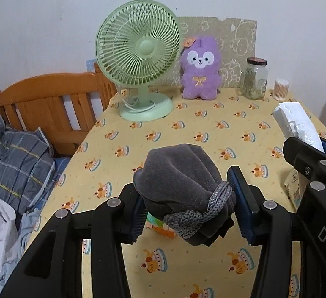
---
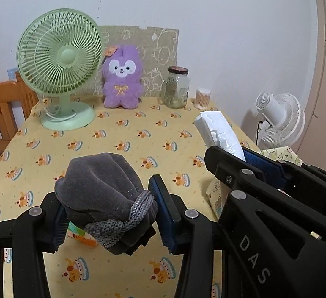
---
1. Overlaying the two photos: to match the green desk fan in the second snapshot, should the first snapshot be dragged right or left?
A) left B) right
A) left
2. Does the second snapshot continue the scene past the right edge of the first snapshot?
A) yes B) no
A) yes
